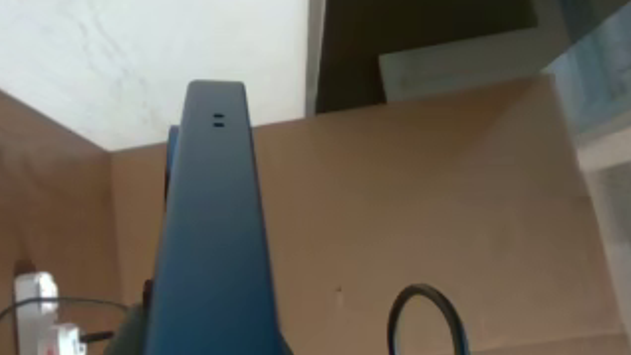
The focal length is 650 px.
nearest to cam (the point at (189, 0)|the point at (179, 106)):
point at (189, 0)
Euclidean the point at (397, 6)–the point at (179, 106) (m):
0.341
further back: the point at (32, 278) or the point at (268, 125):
point at (268, 125)
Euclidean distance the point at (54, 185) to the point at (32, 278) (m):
0.189
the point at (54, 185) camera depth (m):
0.829
